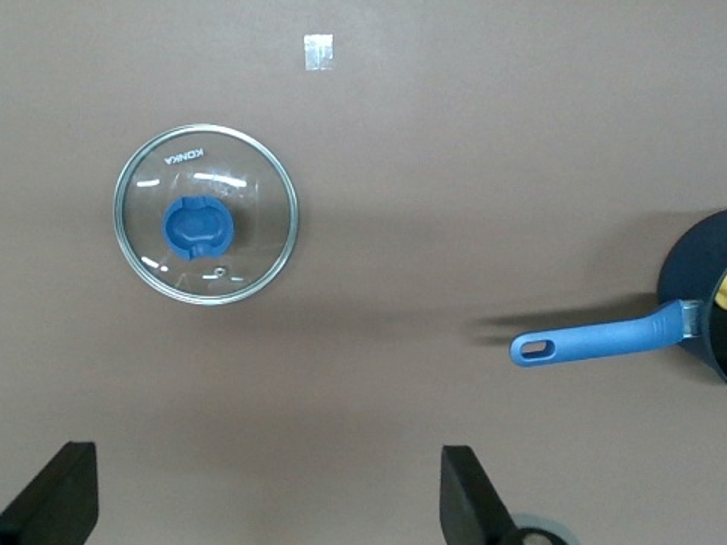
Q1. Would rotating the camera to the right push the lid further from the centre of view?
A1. yes

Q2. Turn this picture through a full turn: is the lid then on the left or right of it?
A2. left

